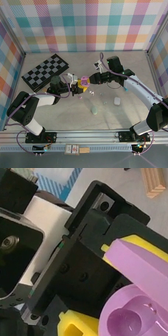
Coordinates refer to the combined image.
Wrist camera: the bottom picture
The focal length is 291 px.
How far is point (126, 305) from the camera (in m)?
0.13
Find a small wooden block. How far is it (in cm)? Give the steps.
Location: (153, 178)
Edges: (143, 179), (163, 175)
Size in pixels = sqrt((163 - 143)**2 + (179 - 175)**2) = 20 px
Real size ~ 3.2 cm
Depth = focal length * real size / size in pixels = 291 * 3.2 / 20 = 46.6 cm
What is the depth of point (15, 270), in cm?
14.0
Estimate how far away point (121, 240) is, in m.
0.10
